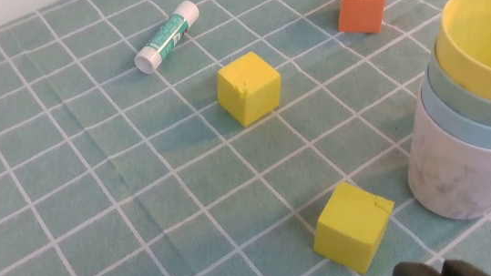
The yellow cube at pixel (352, 222) has a width of 4 cm.
The distance from the camera to the light blue cup at pixel (482, 136) is 29 cm.
The yellow cube at pixel (352, 222) lies at a distance from the yellow cup at pixel (474, 38) of about 12 cm.
